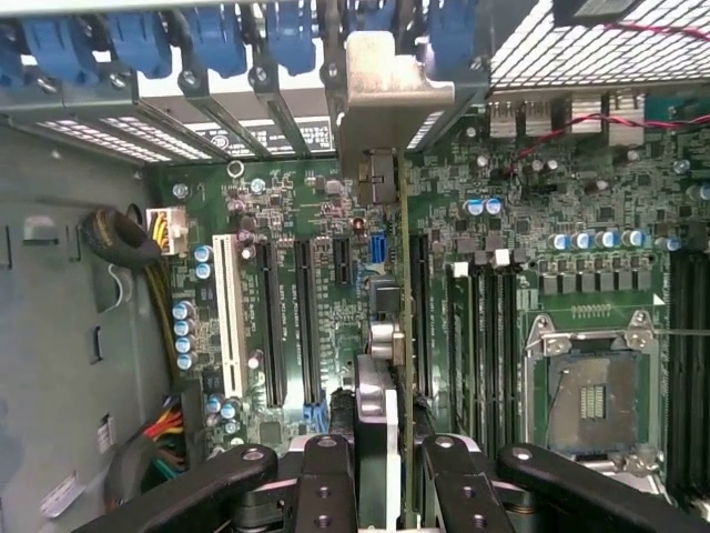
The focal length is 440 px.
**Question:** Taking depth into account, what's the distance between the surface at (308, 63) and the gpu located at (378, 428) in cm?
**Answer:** 10.0 cm

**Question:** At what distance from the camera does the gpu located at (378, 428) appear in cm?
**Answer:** 11.6 cm

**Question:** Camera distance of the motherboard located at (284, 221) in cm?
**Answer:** 23.5 cm

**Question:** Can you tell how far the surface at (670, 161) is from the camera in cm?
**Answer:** 23.4 cm

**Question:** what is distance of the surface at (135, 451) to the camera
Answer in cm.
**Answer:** 18.9 cm

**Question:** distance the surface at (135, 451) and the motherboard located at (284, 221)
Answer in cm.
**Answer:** 12.9 cm

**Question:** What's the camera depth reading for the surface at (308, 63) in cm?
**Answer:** 11.7 cm

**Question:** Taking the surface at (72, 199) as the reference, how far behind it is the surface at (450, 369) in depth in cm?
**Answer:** 7.2 cm

